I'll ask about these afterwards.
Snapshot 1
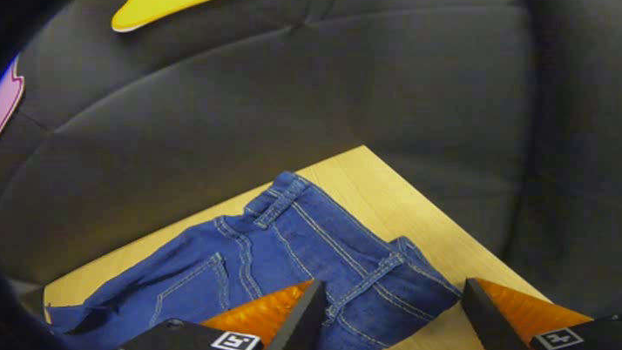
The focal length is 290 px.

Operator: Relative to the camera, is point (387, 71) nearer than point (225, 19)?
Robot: no
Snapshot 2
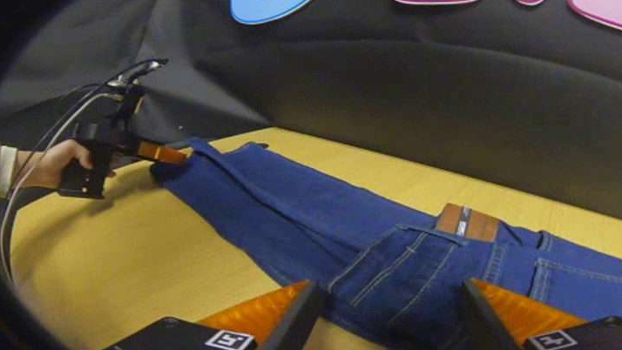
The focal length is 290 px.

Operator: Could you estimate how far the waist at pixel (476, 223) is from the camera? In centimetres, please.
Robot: 25.5 cm
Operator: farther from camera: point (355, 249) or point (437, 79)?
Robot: point (437, 79)
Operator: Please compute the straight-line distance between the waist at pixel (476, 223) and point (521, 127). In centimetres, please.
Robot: 17.4 cm
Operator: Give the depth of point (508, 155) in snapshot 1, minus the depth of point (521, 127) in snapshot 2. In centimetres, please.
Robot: 9.6 cm
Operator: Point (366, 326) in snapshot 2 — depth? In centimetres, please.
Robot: 17.3 cm
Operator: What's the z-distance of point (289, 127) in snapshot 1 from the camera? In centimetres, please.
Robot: 33.1 cm
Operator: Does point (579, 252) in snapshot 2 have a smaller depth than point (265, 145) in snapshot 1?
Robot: yes
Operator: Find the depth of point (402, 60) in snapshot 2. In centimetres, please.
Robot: 36.8 cm
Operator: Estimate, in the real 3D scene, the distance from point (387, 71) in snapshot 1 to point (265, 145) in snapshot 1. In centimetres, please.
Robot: 17.8 cm
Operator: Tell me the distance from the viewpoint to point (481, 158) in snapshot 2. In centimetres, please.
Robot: 36.4 cm
